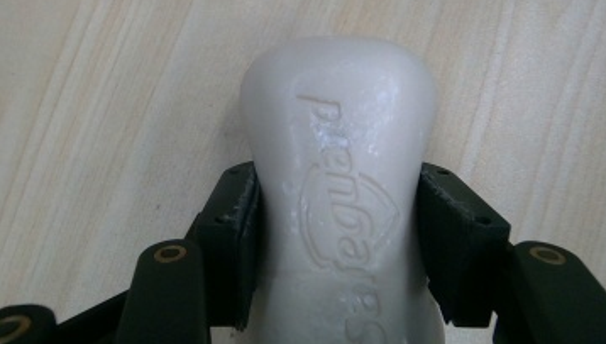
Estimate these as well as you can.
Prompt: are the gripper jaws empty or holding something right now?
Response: They have a white bar of soap between them.

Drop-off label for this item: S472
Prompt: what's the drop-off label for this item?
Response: S472

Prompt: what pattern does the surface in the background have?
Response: Light wood grain

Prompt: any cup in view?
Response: No, no cup.

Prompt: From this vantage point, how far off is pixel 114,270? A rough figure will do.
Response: 0.12 m.

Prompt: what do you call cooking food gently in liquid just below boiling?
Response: Simmering

